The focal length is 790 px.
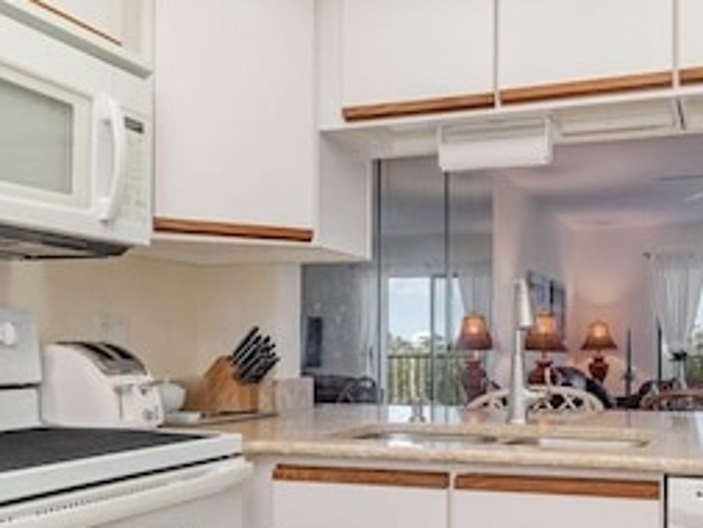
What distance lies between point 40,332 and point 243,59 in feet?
2.79

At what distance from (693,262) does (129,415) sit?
283 inches

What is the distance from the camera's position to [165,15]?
7.01 feet

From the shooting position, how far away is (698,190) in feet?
20.4

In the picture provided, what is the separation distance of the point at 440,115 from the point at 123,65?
2.42 feet

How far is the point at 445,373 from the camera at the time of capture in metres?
5.52

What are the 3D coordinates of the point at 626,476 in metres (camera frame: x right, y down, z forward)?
(0.52, 0.40, 1.40)

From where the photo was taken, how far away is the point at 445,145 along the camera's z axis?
217 centimetres

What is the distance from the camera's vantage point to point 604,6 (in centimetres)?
186

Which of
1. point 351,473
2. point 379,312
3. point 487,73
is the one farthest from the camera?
point 379,312

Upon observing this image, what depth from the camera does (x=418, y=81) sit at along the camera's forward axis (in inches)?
81.9

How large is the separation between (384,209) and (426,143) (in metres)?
3.38

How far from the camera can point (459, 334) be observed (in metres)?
5.39

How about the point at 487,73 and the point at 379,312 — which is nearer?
the point at 487,73

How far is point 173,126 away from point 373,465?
3.29ft

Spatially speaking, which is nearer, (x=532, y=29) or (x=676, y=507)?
(x=676, y=507)

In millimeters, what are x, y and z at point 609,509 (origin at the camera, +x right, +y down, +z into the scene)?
(493, 468, 1401)

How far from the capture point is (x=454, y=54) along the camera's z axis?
203 cm

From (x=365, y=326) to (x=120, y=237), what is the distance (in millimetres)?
2857

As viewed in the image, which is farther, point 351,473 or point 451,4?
point 451,4

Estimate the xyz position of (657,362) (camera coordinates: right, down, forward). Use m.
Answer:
(3.26, 1.04, 7.87)

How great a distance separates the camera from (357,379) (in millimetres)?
3403

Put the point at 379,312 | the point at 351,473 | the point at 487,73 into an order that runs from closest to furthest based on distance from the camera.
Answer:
the point at 351,473 < the point at 487,73 < the point at 379,312
